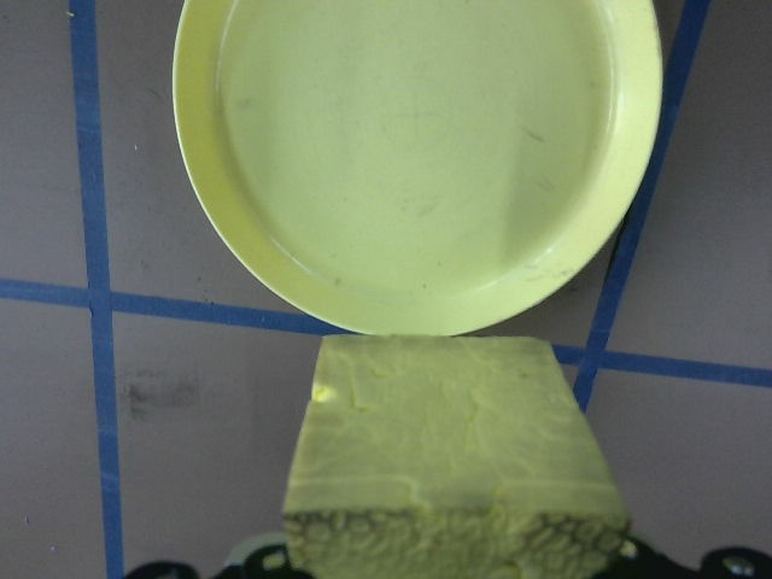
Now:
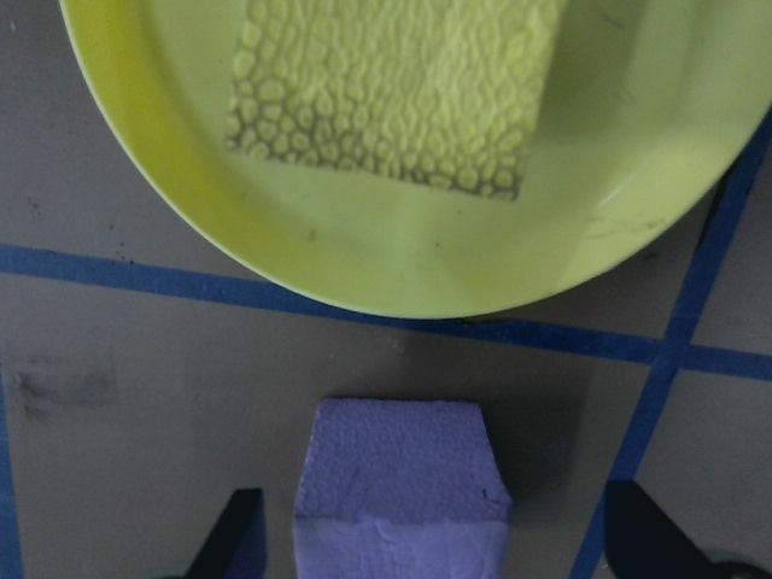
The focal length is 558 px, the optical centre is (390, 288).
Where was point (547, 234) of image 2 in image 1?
[498, 278]
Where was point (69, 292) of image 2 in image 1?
[167, 325]
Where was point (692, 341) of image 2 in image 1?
[606, 349]
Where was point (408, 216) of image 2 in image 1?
[403, 268]
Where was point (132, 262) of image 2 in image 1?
[212, 303]
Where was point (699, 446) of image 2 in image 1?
[619, 424]
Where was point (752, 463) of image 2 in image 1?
[660, 436]
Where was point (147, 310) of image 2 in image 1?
[222, 336]
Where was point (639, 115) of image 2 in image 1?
[556, 198]
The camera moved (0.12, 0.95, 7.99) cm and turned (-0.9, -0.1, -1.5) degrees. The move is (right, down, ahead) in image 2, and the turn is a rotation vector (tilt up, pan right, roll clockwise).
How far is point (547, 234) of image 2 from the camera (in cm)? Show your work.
In image 1: (498, 278)
Lens distortion: small
Corrected for the turn = (498, 278) rotated by (0.9, 0.1, 1.5) degrees = (499, 272)
Disparity in x = 499 - 547 = -48 px
Pixels from centre = 499 - 390 = 109 px
Depth = (focal length * move right - pixels from centre * move ahead) / disparity = (558 * 0.12 - 109 * 7.99) / (-48) = (66.96 - 870.91) / (-48) = -803.95 / (-48) = 16.7 cm
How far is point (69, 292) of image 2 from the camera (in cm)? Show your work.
In image 1: (167, 325)
Lens distortion: small
Corrected for the turn = (167, 325) rotated by (0.9, 0.1, 1.5) degrees = (168, 310)
Disparity in x = 168 - 69 = 99 px
Pixels from centre = 168 - 390 = -222 px
Depth = (focal length * move right - pixels from centre * move ahead) / disparity = (558 * 0.12 - (-222) * 7.99) / 99 = (66.96 - (-1773.78)) / 99 = 1840.74 / 99 = 18.6 cm
